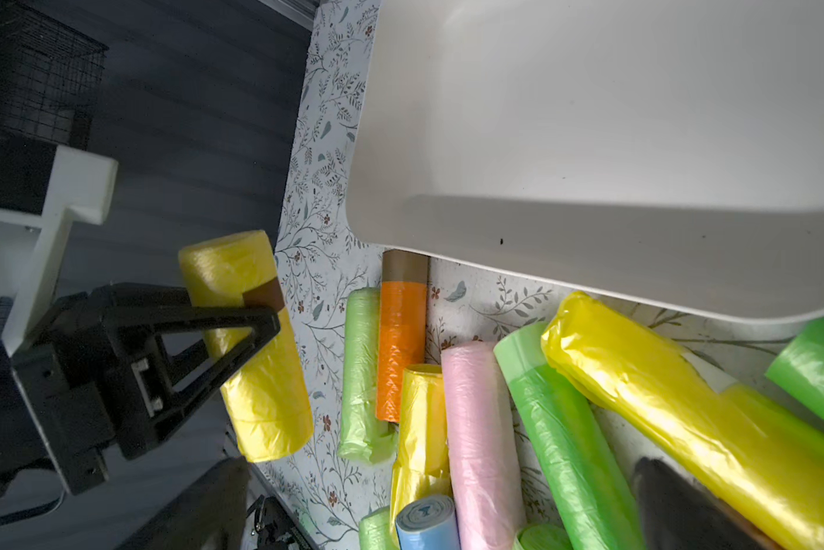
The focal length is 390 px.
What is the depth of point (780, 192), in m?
0.210
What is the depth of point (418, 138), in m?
0.410
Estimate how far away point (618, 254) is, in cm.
26.2
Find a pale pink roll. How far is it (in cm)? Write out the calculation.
Position in the image: (480, 421)
Edges: (449, 459), (515, 450)
Span in the image = sqrt((515 - 449)**2 + (459 - 450)**2) = 67 px
Real span ~ 4.8 cm
Distance = focal length * real span / span in the image = 390 * 4.8 / 67 = 27.9 cm
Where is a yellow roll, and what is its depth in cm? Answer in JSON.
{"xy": [773, 467], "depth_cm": 16.9}
